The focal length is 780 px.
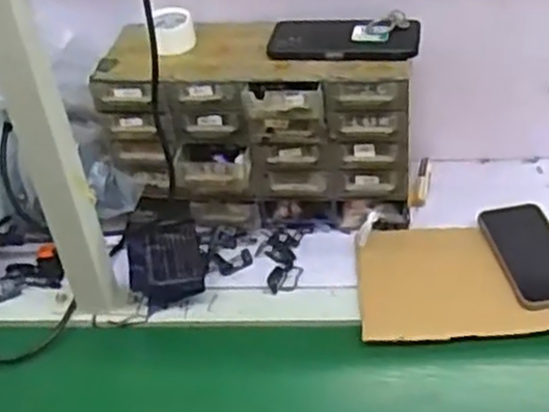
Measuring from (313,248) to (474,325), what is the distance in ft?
0.723

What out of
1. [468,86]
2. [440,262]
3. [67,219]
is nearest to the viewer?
[67,219]

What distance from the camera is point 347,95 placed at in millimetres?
824

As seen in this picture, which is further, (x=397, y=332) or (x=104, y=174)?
(x=104, y=174)

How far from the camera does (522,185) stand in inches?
38.92

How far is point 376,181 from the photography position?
2.909 ft

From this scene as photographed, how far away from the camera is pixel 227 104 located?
84.0 centimetres

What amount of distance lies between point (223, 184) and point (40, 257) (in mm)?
256

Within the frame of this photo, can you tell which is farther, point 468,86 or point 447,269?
point 468,86

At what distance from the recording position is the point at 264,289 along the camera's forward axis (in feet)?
2.890

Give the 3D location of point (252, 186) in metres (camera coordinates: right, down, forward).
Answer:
(-0.025, -0.023, 0.908)

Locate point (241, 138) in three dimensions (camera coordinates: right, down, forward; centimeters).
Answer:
(-3.7, -7.6, 87.4)

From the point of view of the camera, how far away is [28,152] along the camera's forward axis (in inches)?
29.51

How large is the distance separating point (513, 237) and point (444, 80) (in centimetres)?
24.3

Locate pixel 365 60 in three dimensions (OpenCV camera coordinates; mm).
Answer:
(99, -158, 839)

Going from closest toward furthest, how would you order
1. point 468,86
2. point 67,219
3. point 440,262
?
point 67,219 < point 440,262 < point 468,86

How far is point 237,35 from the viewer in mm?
921

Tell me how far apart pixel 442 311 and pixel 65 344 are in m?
0.412

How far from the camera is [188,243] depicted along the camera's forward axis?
915mm

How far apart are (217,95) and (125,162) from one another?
0.517 ft

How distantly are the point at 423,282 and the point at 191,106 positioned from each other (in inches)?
12.64

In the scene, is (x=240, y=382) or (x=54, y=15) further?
(x=54, y=15)

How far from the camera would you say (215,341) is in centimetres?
85.4
